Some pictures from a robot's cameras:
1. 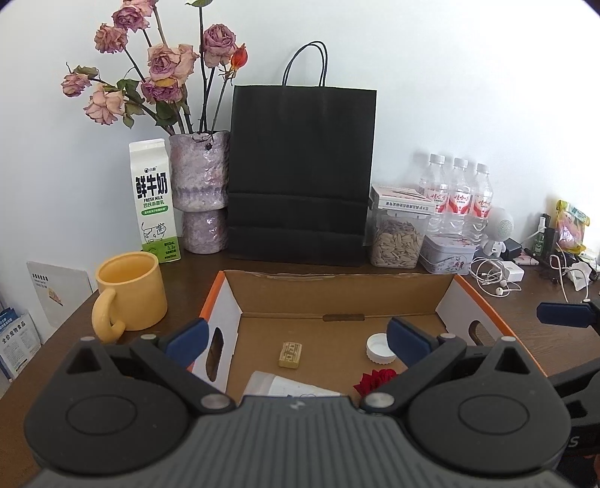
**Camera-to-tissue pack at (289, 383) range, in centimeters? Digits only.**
21

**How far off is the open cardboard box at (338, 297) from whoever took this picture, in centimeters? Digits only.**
37

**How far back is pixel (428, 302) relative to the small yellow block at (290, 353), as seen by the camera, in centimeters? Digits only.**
8

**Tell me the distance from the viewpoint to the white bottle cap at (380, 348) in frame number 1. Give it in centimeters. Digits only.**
30

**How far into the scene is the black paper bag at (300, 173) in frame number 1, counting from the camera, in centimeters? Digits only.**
48

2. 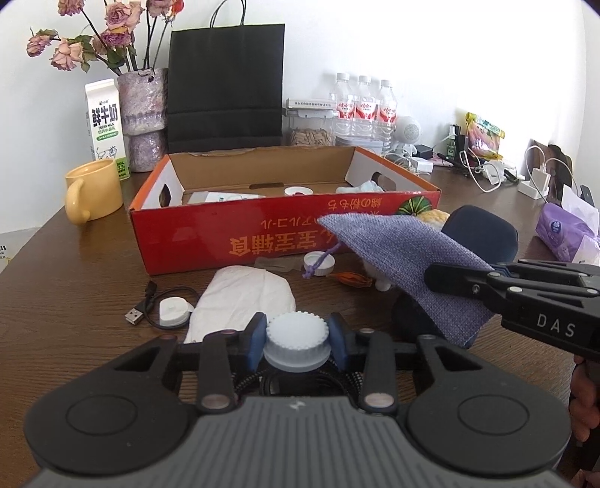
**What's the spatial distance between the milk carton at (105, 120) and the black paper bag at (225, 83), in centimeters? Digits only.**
27

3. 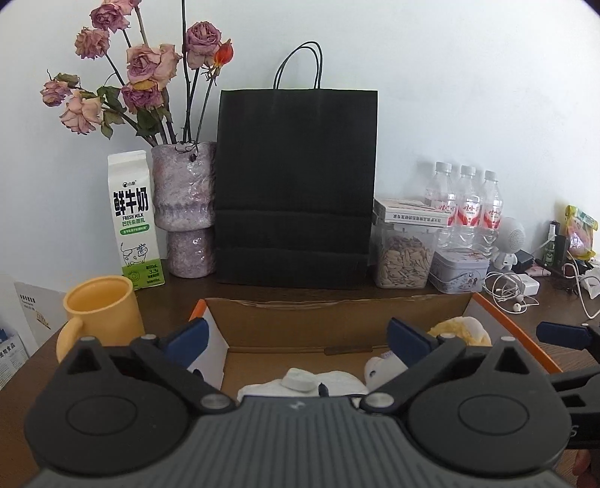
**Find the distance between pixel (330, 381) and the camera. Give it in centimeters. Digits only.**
21

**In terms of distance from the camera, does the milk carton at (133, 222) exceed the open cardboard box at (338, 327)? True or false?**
true

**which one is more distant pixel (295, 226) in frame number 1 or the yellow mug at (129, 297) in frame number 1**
pixel (295, 226) in frame number 1

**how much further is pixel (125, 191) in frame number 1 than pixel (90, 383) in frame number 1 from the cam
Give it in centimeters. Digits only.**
56

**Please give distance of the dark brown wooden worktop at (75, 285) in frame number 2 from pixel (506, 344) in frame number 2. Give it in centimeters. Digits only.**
42

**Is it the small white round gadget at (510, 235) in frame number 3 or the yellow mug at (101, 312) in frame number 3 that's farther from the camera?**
small white round gadget

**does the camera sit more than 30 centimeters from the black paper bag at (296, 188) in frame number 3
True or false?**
true

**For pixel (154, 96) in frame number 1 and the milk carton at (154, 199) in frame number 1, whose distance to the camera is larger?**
milk carton at (154, 199) in frame number 1

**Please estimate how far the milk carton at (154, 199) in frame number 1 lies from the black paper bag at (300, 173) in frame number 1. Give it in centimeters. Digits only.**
27

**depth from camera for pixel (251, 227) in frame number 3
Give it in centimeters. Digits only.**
45

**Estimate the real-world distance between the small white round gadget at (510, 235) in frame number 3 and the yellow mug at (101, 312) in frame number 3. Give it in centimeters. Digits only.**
72

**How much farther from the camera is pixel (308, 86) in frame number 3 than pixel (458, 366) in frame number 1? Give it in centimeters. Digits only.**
38

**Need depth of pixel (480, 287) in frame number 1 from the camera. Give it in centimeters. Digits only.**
44

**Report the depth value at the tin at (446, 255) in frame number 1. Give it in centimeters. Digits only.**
49

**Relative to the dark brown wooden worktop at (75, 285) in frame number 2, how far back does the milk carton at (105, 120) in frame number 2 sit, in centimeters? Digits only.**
21

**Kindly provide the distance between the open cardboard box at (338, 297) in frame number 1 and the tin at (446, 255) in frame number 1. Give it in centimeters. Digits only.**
27

